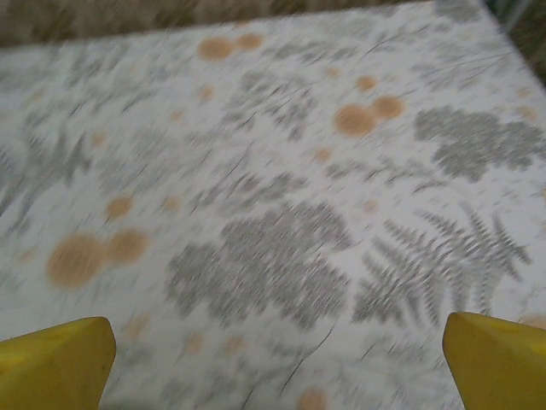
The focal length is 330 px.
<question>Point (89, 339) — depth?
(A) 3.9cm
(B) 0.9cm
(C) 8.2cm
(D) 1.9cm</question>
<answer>C</answer>
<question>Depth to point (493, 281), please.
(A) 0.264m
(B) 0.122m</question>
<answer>A</answer>
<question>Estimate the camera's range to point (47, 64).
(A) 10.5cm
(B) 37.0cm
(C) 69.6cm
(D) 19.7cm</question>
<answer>B</answer>
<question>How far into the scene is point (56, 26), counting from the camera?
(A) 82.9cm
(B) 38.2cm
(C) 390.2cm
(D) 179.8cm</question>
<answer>B</answer>
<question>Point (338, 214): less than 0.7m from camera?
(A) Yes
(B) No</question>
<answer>A</answer>
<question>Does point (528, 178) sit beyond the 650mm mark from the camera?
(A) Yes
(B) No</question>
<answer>B</answer>
